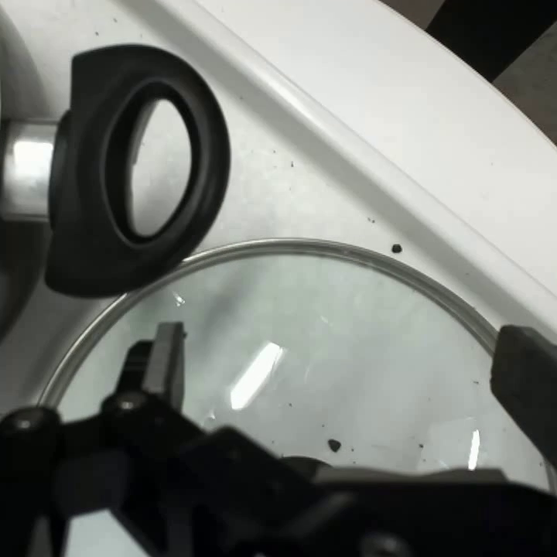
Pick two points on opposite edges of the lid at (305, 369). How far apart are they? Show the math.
Real size ≈ 10.3 cm
Edge pixels: (292, 455), (327, 241)
Apparent size = √((327 − 292)² + (455 − 241)²) = 217 px
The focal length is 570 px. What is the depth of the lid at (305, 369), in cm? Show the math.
Distance from the camera = focal length × real size / apparent size = 570 × 10.3 / 217 = 27.1 cm
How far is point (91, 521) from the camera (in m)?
0.266
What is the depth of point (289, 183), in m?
0.282
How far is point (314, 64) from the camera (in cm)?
28.8
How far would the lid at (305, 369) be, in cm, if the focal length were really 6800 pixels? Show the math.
Distance from the camera = focal length × real size / apparent size = 6800 × 10.3 / 217 = 322.8 cm
